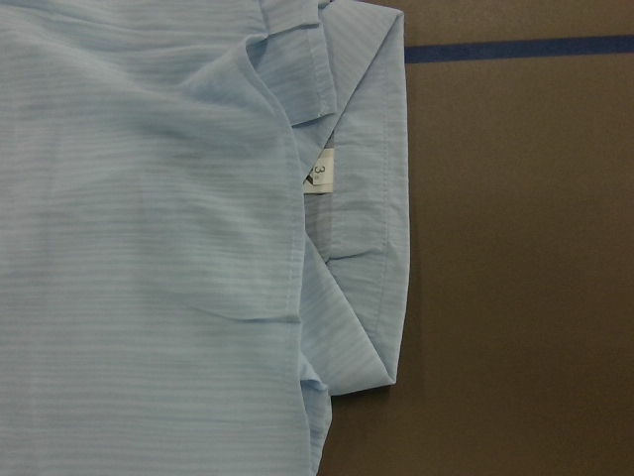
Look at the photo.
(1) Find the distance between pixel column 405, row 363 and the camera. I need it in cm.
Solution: 23.9
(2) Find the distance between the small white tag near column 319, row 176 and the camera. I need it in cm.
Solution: 25.5
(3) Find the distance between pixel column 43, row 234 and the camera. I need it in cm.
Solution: 26.7
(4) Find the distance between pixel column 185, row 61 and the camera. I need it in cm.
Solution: 26.9
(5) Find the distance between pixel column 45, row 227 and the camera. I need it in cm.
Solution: 26.7
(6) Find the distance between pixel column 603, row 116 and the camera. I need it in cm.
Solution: 24.0
